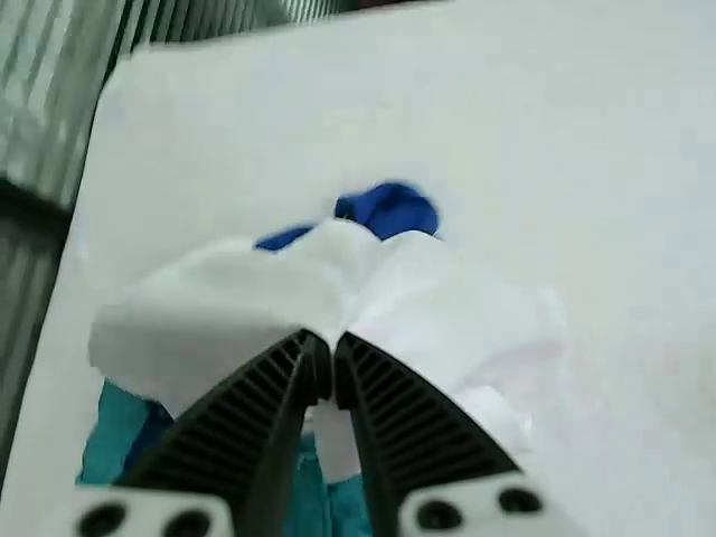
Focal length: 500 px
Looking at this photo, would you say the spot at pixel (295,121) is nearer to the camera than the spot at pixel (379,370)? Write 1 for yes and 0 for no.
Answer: 0
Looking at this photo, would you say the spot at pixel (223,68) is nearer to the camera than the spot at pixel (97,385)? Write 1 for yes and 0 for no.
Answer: 0
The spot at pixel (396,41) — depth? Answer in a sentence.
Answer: The distance between the lens and the spot at pixel (396,41) is 45.0 cm.
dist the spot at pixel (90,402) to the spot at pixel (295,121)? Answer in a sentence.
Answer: The estimated distance from the spot at pixel (295,121) to the spot at pixel (90,402) is 30.3 cm.
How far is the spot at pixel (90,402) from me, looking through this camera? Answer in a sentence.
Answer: The estimated depth of the spot at pixel (90,402) from the camera is 43.4 cm.
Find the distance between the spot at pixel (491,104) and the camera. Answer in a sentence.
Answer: From the lens, the spot at pixel (491,104) is about 40.1 cm away.
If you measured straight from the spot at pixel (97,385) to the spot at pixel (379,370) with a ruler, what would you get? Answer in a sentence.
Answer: The estimated distance from the spot at pixel (379,370) to the spot at pixel (97,385) is 40.4 cm.
